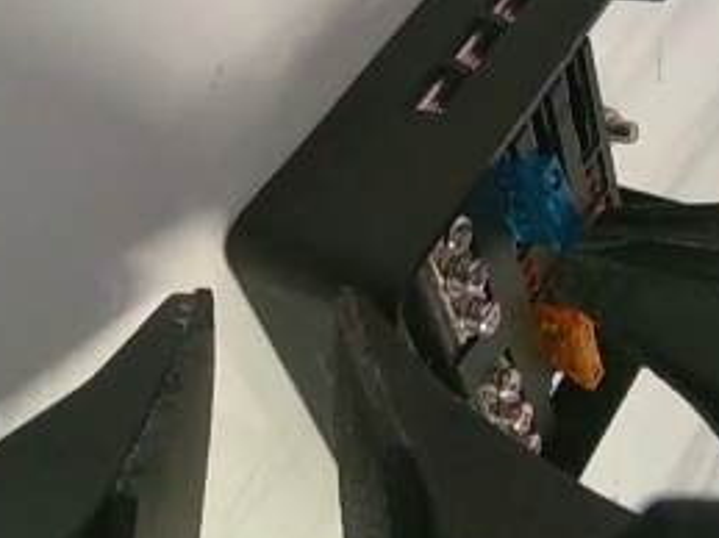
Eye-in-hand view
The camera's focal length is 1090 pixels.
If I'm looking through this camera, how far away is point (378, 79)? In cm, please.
Approx. 17.9 centimeters
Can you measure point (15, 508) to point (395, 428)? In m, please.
Approx. 0.036 meters
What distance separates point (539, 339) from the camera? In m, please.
Approx. 0.198 meters
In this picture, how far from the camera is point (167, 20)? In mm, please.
Approx. 144 millimeters
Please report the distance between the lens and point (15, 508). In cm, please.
Approx. 7.6 centimeters
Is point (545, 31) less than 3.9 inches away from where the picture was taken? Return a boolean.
False
